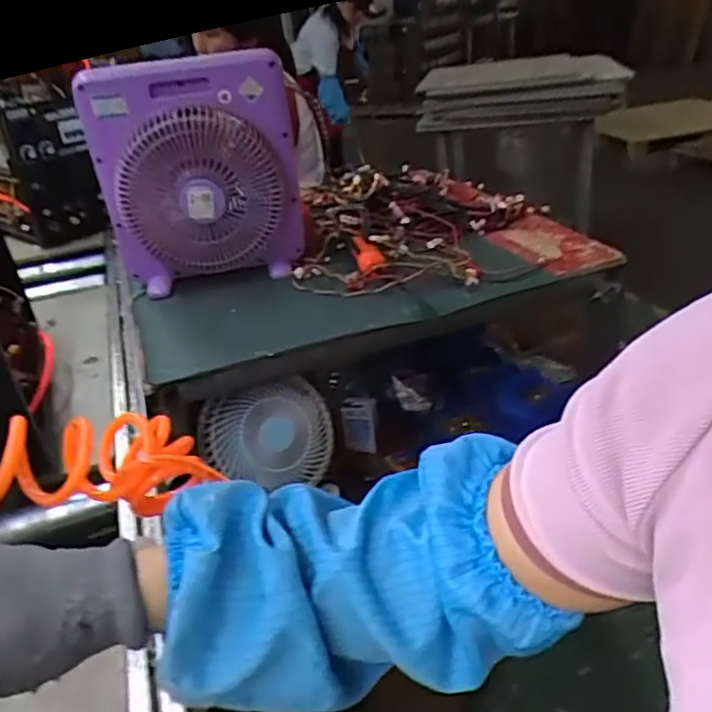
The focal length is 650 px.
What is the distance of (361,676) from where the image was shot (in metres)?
0.369

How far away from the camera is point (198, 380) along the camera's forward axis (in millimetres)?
844

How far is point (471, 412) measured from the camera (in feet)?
4.199

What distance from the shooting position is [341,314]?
0.925 m

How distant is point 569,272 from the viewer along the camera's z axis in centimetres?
100.0

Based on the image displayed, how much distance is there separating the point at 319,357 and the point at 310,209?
438 millimetres

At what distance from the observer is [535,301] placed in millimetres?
1006

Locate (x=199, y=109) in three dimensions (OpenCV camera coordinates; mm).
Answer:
(-225, -353, 926)

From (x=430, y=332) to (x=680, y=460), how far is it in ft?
2.461

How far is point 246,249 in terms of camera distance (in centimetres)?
105.1

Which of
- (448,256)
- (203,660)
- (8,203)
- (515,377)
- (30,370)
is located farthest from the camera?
(8,203)

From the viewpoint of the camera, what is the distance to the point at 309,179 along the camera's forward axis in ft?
5.492

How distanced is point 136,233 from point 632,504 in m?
0.900

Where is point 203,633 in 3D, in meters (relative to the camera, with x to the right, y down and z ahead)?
(-0.073, 0.132, 0.307)

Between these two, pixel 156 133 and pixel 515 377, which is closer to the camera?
pixel 156 133

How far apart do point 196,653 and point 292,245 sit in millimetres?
862

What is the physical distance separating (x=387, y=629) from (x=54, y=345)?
767 mm

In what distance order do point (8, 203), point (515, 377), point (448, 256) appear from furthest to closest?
point (8, 203), point (515, 377), point (448, 256)

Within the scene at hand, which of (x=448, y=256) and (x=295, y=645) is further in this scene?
(x=448, y=256)

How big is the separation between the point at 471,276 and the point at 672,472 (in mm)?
772

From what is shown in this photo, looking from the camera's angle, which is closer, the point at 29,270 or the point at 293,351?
the point at 293,351

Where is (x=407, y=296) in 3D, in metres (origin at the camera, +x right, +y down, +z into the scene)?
(0.074, -0.085, 0.928)

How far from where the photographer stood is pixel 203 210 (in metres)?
0.982
